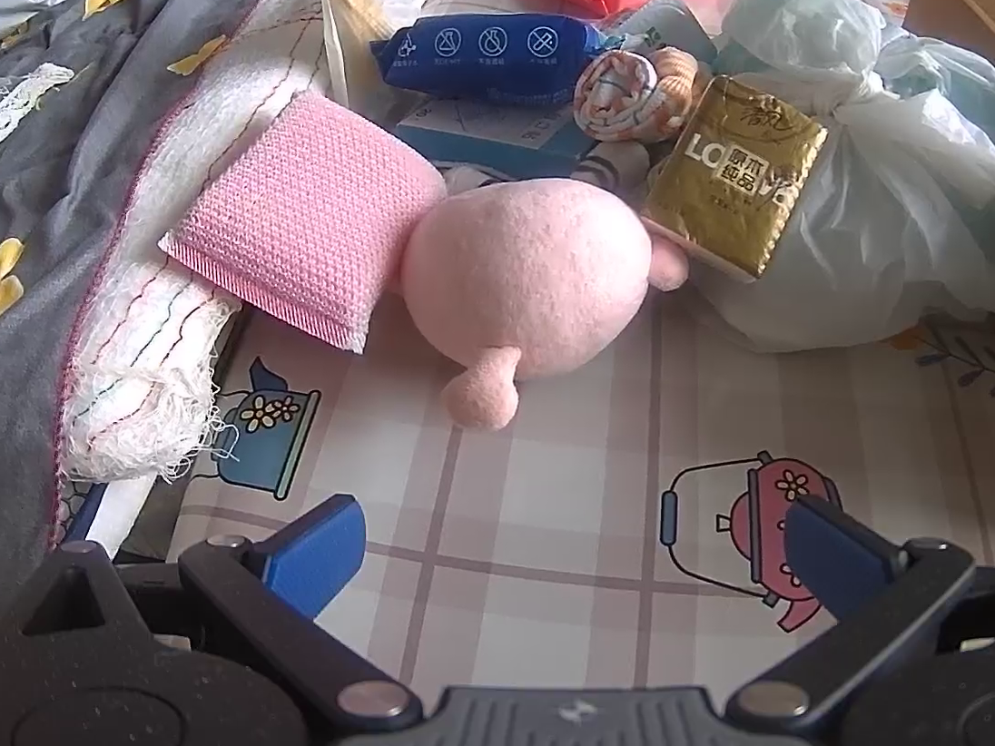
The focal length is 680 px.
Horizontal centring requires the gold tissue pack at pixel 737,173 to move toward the left.
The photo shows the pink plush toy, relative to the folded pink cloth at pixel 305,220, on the right.
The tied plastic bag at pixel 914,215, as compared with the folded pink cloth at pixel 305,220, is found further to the right in the image.
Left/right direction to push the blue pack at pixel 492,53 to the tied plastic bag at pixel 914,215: right.
